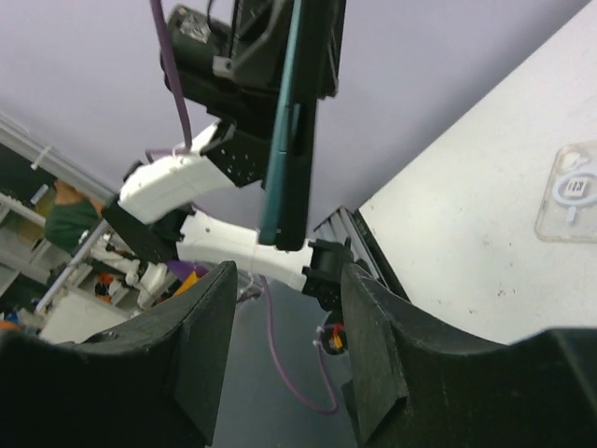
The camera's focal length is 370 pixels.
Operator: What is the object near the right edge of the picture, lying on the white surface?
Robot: It looks like a clear phone case with a white ring on it.
Operator: How far apart, point to point, are the spot seen at 291,131 and the spot at 291,349? No need to be exact.
Robot: The distance is about 617 millimetres.
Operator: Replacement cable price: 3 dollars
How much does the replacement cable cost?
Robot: 3 dollars
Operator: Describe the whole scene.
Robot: The view is tilted and looks past two dark gripper fingers toward a white tabletop. Black and white robot arm parts with a purple cable are on the left, with a grey floor below them. Cluttered shelves and a person in green are in the background at the far left.
Operator: How far into the scene is the spot seen at 291,131, counting from the camera? No need to be exact.
Robot: Around 140 millimetres.
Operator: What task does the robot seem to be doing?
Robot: It seems to be handling a dark, flat object with a light blue edge above a white table.
